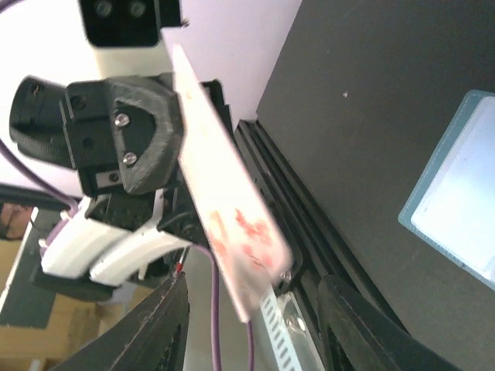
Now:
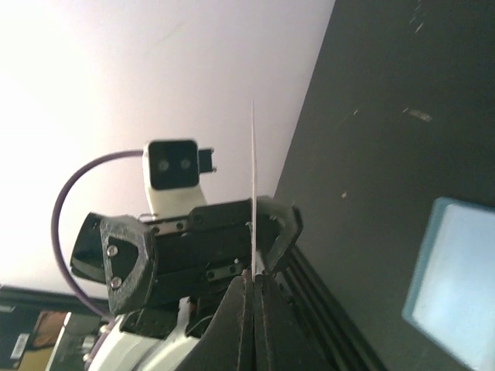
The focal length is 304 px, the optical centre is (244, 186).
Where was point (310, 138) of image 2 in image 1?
[312, 29]
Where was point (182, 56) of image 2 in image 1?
out of view
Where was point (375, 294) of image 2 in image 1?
[368, 198]
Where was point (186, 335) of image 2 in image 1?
[158, 230]
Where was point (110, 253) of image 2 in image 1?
moved
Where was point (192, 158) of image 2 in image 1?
moved
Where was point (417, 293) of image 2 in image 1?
[420, 196]
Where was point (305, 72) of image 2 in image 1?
out of view
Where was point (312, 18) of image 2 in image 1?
out of view
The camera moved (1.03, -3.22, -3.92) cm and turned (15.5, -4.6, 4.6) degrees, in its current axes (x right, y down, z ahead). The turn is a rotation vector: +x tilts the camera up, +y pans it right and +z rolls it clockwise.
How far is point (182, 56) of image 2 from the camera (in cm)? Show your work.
Same point in image 1: out of view, so can't triangulate
Depth by eye ≈ 59.5 cm
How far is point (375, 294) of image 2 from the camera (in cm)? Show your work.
Same point in image 1: (368, 198)
Lens distortion: small
With the camera's turn undone = (368, 198) rotated by (-15.5, 4.6, -4.6) degrees = (408, 273)
Shift in x = 408 − 375 = 33 px
Pixels from centre = 408 − 244 = 164 px
Depth = (focal length × move right − pixels from centre × move ahead) ÷ shift = (304 × 1.03 − 164 × (-3.92)) ÷ 33 = (313.12 − (-642.88)) ÷ 33 = 956 ÷ 33 = 29.0 cm
